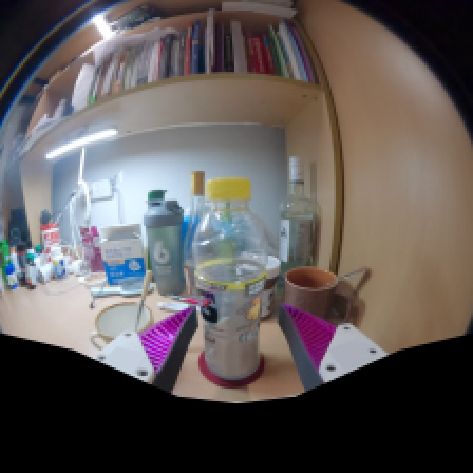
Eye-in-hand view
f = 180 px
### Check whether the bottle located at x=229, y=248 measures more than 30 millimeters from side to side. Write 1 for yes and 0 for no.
1

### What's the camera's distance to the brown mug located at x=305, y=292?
26.1 centimeters.

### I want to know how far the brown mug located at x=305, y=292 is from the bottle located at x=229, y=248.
17.5 centimeters.

